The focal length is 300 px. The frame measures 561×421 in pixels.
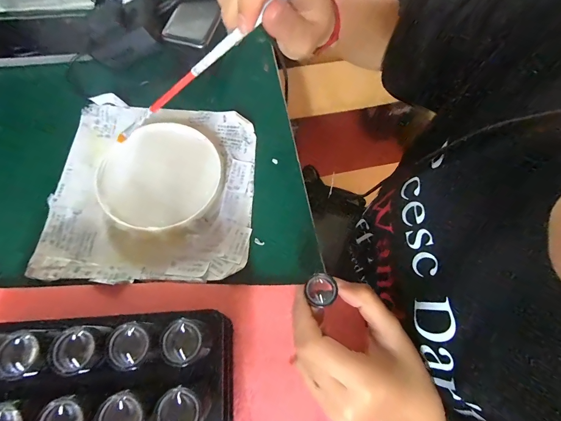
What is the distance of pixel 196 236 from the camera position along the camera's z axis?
297mm

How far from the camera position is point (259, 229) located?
301 mm

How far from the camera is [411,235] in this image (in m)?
0.288

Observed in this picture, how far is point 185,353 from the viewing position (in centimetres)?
15.8

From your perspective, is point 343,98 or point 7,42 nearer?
point 7,42

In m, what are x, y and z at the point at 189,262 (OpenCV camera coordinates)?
(-0.085, 0.049, 0.282)

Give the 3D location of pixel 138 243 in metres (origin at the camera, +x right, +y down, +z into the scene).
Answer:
(-0.138, 0.032, 0.292)

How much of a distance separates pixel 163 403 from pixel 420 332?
0.723 ft

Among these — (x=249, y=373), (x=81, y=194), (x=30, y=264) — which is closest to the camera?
(x=249, y=373)

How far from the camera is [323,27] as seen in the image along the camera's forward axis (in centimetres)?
22.4

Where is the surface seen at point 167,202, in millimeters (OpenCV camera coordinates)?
(-111, -8, 295)

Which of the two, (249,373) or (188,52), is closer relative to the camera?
(249,373)

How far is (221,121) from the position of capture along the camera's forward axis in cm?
34.9

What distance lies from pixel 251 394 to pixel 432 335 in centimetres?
16.1

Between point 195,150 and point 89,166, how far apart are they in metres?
0.114

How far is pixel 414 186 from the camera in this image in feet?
0.942

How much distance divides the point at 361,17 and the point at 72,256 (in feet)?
1.263

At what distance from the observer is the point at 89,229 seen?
29.3 centimetres

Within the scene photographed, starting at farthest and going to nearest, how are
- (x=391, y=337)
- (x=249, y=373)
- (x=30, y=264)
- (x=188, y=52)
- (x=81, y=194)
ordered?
(x=188, y=52)
(x=81, y=194)
(x=30, y=264)
(x=249, y=373)
(x=391, y=337)

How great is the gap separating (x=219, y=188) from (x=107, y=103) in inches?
6.77

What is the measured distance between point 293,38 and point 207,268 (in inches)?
7.94

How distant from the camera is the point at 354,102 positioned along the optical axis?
87.8cm

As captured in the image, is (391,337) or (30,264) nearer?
(391,337)
